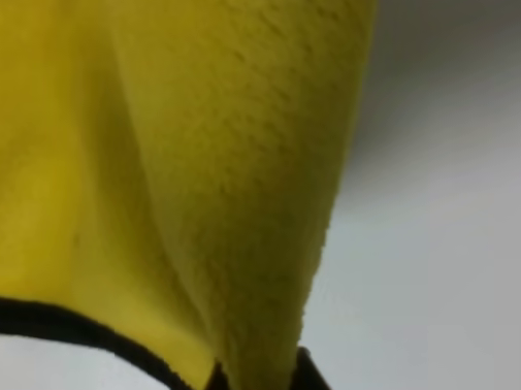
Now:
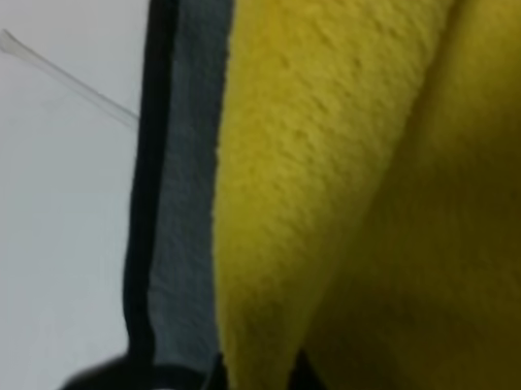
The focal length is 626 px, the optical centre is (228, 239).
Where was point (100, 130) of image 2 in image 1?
out of view
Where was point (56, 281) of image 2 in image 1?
out of view
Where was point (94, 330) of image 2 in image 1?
out of view
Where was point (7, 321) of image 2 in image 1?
out of view
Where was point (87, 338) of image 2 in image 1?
out of view
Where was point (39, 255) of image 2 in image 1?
out of view
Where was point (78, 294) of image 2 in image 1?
out of view
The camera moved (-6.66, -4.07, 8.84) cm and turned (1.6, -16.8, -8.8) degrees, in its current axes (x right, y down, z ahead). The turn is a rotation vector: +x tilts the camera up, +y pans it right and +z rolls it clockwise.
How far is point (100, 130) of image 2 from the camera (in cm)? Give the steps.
In image 1: out of view, so can't triangulate
Estimated depth ≈ 18.6 cm
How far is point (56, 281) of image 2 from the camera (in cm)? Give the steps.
In image 1: out of view, so can't triangulate
Estimated depth ≈ 20.0 cm
